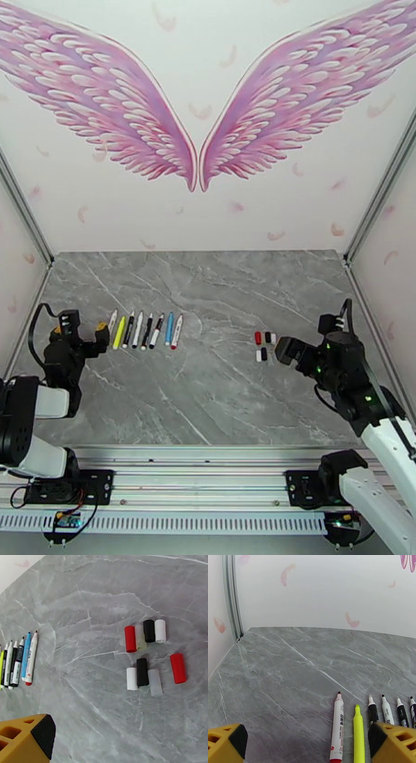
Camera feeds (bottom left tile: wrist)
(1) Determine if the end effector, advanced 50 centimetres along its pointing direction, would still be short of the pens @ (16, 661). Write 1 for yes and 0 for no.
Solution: 0
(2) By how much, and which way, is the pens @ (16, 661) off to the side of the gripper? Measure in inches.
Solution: 11.6 to the left
